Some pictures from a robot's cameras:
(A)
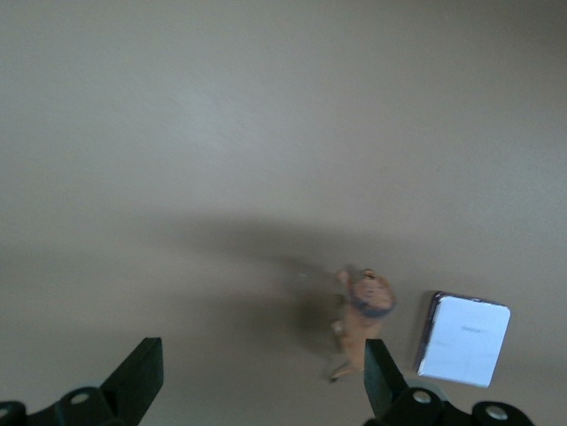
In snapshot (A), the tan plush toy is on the right.
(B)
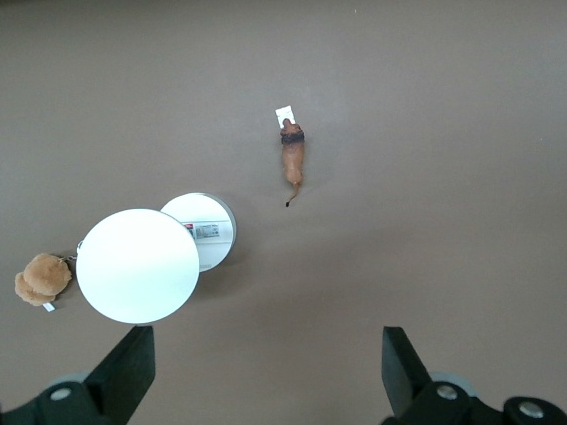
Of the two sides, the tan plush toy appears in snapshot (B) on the left.
